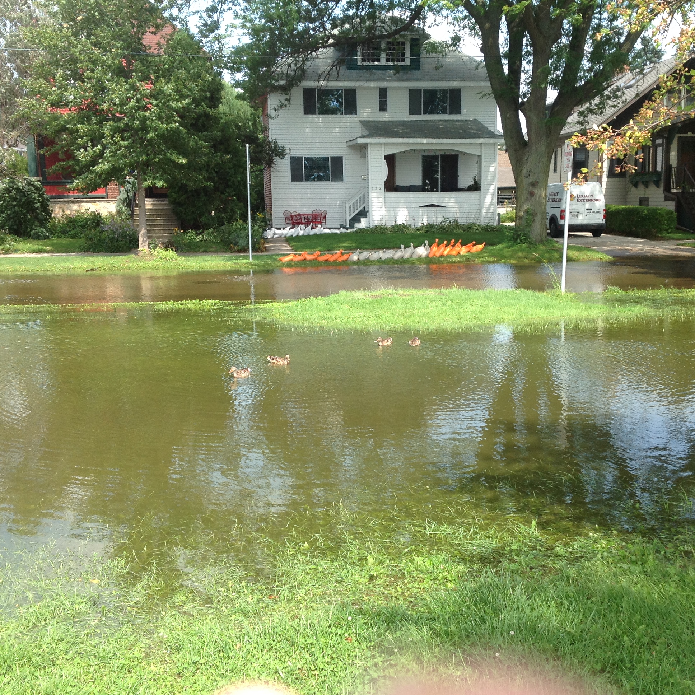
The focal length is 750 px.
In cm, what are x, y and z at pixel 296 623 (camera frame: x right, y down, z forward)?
(-25, 134, 363)

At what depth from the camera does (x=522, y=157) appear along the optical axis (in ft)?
82.4

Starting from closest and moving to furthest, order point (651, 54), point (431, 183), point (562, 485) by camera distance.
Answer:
point (562, 485) → point (651, 54) → point (431, 183)

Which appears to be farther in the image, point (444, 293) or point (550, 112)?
point (550, 112)

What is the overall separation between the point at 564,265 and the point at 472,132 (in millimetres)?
20288

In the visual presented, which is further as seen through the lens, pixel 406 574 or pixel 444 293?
pixel 444 293

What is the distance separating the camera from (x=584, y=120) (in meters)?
25.6

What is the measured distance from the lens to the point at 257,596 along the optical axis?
4008 mm

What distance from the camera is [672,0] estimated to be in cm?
747

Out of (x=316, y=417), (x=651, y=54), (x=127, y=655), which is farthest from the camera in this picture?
(x=651, y=54)

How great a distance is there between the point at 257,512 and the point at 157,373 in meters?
4.49

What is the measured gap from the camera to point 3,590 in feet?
13.6

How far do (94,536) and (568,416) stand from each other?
4.70 m

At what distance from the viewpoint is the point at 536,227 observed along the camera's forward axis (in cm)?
2538

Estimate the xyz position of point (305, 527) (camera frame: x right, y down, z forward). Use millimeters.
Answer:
(-280, 1206, 4984)

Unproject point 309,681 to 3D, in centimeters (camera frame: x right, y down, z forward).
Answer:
(-16, 144, 322)

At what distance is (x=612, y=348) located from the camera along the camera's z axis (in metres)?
10.3

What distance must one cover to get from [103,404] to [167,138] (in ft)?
56.9

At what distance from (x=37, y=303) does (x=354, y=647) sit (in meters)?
14.0

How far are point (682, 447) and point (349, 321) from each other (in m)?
6.77

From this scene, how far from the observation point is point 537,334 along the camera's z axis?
11.3 meters

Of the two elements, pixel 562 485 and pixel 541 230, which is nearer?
pixel 562 485

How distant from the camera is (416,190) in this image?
116 ft
